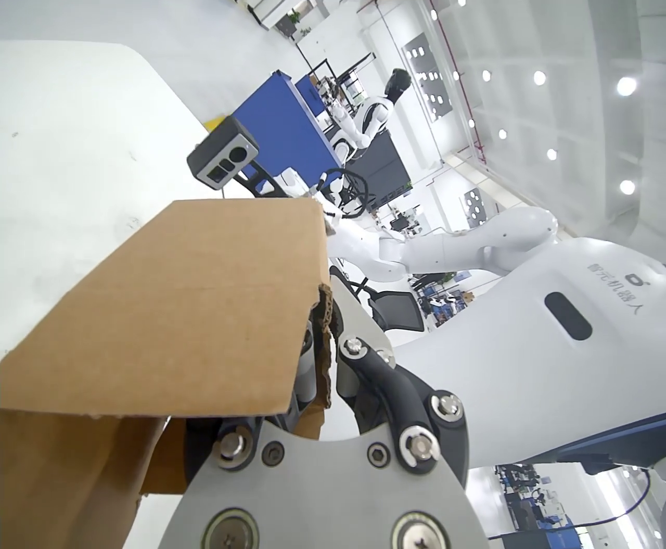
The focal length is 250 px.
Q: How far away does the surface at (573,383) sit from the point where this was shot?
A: 0.25 metres
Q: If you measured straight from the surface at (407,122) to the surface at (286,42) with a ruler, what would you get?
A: 3.25 metres
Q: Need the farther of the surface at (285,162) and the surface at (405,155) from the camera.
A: the surface at (405,155)
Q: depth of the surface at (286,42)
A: 5.15 metres
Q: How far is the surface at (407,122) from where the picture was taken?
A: 5.92 metres
